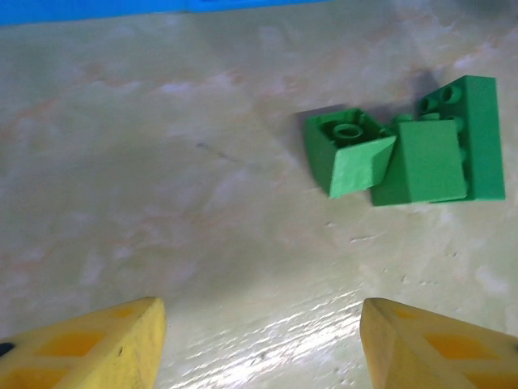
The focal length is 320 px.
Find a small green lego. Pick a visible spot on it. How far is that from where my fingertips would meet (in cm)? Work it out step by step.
Where the fingertips would meet: at (262, 293), depth ~ 9.5 cm
Small green lego: at (425, 165), depth ~ 14.9 cm
Forward = object depth - fingertip depth = 14.9 - 9.5 = 5.4 cm
Right of the fingertips ~ 7.7 cm
Down from the fingertips ~ -4.3 cm
Straight-line distance = sqrt(forward**2 + right**2 + down**2) = sqrt(5.4**2 + 7.7**2 + (-4.3)**2) = 10.3 cm
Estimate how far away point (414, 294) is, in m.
0.177
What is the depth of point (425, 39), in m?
0.194
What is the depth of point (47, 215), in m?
0.139
